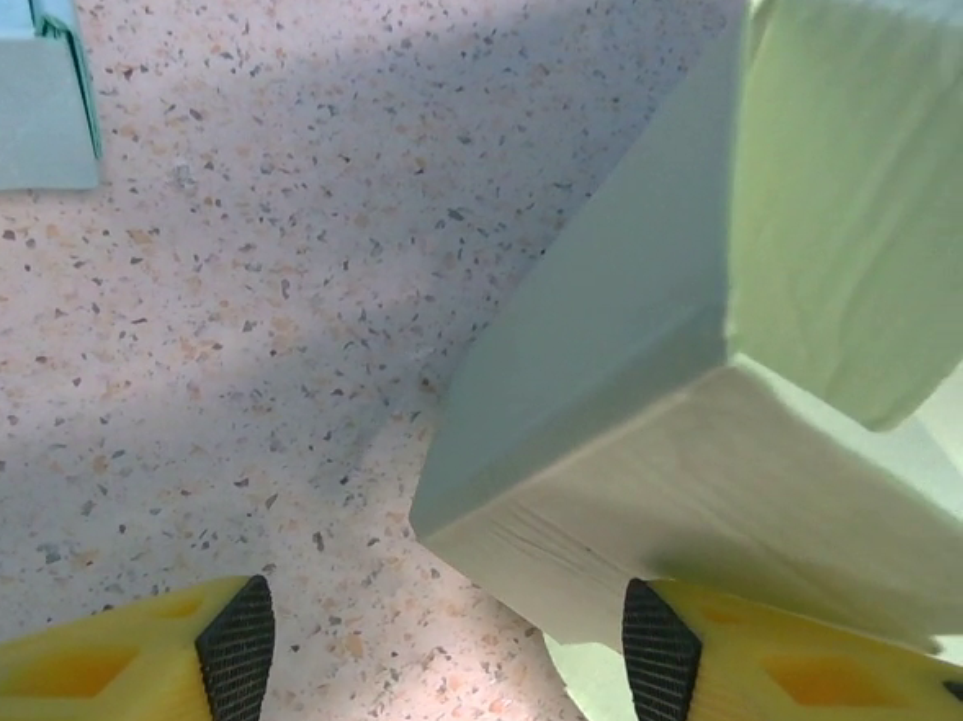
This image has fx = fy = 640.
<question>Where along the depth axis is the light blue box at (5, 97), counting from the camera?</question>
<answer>11.8 centimetres</answer>
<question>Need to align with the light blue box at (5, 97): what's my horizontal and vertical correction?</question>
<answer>8.4 centimetres left, then 6.6 centimetres up</answer>
